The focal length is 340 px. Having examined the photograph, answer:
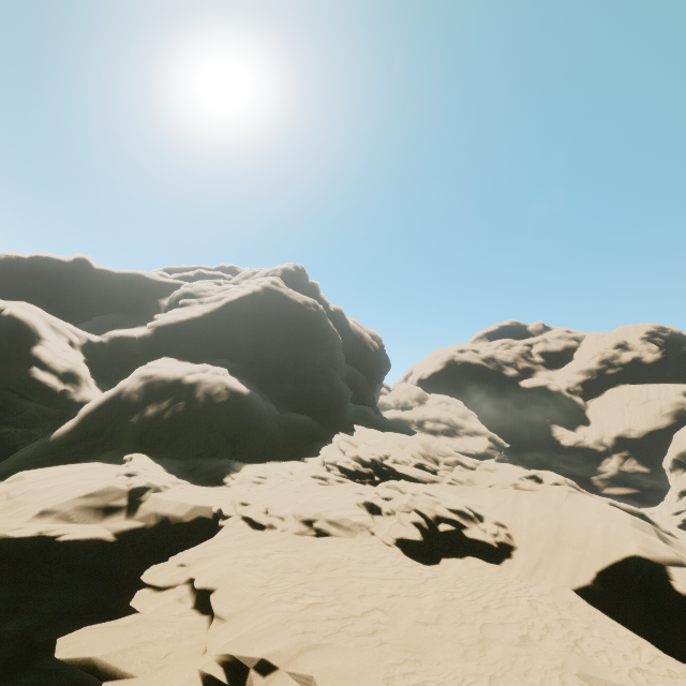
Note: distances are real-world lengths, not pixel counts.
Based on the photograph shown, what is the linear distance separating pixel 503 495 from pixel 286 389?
88.9 feet

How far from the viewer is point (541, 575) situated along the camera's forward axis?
9.95m

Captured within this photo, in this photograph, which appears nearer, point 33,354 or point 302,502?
point 302,502

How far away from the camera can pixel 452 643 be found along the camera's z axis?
600cm

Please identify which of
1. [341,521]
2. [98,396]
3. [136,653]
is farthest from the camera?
[98,396]

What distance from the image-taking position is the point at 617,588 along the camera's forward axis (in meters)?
9.30

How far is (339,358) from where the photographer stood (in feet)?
164

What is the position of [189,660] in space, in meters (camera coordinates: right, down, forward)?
(-2.53, 5.22, 5.63)

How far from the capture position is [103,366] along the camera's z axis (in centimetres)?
3130

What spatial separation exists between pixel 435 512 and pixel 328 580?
20.5 ft

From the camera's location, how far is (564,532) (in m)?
11.2

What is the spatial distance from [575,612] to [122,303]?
51.9m

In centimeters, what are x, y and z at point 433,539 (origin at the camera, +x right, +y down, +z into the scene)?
(340, 738, 1287)

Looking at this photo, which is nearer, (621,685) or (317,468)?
(621,685)

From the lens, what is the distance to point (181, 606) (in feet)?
25.5

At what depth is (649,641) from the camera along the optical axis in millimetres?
8531

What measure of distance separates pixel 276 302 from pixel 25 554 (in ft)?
109

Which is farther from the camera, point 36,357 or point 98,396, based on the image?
point 98,396

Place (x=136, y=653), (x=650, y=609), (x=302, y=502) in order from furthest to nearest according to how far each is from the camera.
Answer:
(x=302, y=502) > (x=650, y=609) > (x=136, y=653)

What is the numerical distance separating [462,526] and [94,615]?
14.8 m

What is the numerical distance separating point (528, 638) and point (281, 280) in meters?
49.0

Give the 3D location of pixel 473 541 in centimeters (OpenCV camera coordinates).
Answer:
(462, 705, 1216)

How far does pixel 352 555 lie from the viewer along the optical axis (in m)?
10.8
